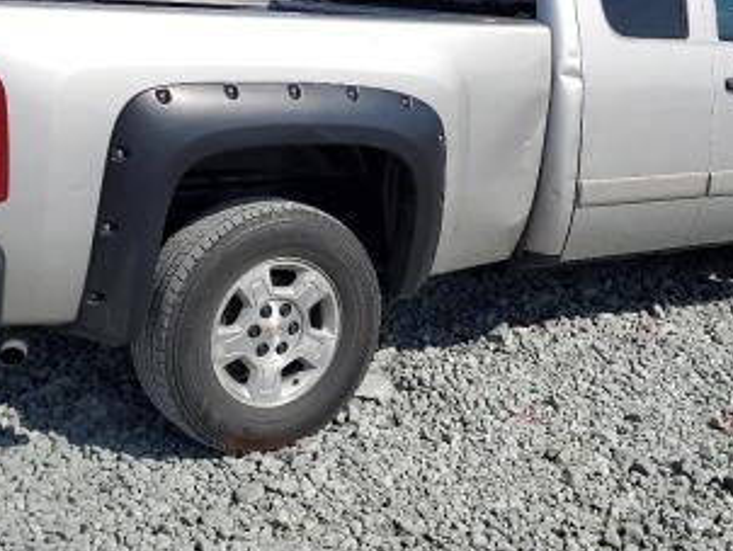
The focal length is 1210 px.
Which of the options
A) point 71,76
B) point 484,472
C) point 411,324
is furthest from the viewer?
point 411,324

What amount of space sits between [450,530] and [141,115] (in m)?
1.46

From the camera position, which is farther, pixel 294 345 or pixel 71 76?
pixel 294 345

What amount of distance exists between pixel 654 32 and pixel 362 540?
2274 millimetres

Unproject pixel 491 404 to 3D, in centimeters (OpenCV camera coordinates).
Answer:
(44, 45, 436)

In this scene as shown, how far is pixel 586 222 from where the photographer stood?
4.49 m

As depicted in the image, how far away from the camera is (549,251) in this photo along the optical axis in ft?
14.6

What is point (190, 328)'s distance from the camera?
3.60 meters

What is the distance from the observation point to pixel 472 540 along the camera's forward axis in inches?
136

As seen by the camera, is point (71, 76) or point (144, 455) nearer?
point (71, 76)

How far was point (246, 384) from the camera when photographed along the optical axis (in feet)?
12.5

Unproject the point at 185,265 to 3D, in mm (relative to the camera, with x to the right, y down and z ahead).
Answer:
(-531, -30, 3562)

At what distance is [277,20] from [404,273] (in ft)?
3.23

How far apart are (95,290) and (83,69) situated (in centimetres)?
65

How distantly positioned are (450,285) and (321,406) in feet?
6.01

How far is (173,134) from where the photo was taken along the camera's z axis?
3409 mm

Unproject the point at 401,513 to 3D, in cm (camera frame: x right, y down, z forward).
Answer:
(10, 69, 358)

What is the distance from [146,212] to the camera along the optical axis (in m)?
3.44

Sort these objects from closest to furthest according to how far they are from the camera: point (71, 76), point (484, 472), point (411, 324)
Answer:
point (71, 76)
point (484, 472)
point (411, 324)

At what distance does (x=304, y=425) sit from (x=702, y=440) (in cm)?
136

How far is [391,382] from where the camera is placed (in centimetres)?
451

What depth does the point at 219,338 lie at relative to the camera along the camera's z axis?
12.2 ft

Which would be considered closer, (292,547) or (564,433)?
(292,547)
